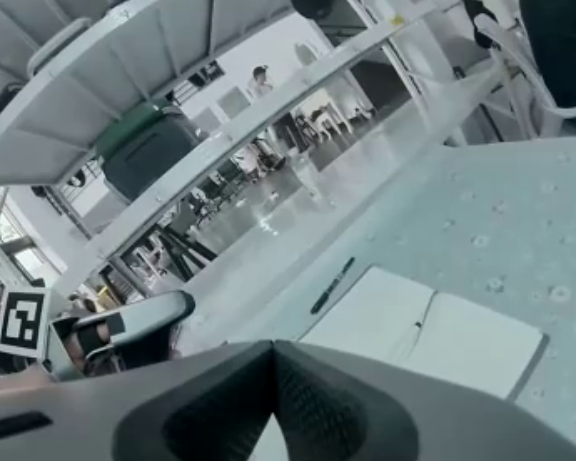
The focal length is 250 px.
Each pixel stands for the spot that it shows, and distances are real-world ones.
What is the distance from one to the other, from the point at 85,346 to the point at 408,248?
47.8 cm

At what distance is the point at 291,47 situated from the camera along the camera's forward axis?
3.33m

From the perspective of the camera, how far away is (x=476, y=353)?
21.4cm

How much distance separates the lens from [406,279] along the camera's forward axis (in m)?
0.38

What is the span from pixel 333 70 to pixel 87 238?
1186 mm

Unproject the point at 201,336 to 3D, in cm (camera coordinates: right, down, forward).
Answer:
(-23.5, 29.2, 64.2)

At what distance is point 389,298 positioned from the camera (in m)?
0.37

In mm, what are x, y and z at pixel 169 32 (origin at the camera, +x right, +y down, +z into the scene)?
(-395, -662, 657)

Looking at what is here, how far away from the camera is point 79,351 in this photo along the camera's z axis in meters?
0.18

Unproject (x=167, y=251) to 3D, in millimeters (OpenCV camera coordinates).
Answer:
(-933, 168, 1842)

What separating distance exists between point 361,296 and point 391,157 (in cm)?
60.9

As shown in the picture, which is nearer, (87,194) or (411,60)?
(411,60)

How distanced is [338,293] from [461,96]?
1.06 meters

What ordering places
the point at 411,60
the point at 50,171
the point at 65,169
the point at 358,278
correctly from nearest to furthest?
1. the point at 358,278
2. the point at 50,171
3. the point at 65,169
4. the point at 411,60

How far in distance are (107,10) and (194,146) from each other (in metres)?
0.58

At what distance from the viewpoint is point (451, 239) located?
0.37m

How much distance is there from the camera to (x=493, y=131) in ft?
4.42

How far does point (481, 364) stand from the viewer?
0.20 meters

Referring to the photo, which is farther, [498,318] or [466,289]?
[466,289]

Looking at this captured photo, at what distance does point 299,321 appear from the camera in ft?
1.53

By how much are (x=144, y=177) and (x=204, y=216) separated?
466.6cm

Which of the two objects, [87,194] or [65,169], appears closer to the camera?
[65,169]

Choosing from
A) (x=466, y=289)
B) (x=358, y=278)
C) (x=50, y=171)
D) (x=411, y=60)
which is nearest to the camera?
(x=466, y=289)
